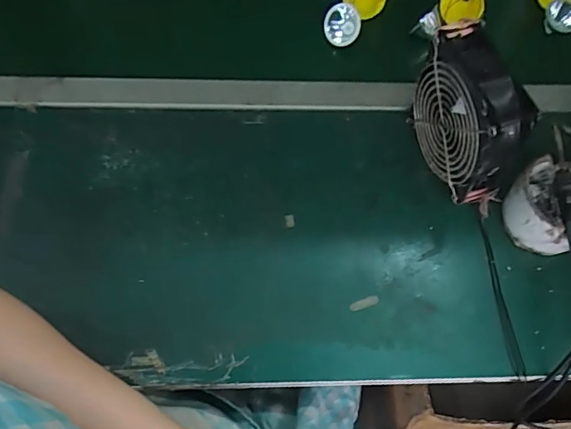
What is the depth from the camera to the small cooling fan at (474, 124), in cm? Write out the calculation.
Opposite edges: (476, 23), (476, 202)
True span parallel to the image plane ≈ 17.1 cm
Span in pixels = 202 − 23 = 179 px
Focal length ≈ 470 px
Depth = focal length × true span ÷ span in pixels = 470 × 17.1 ÷ 179 = 44.9 cm
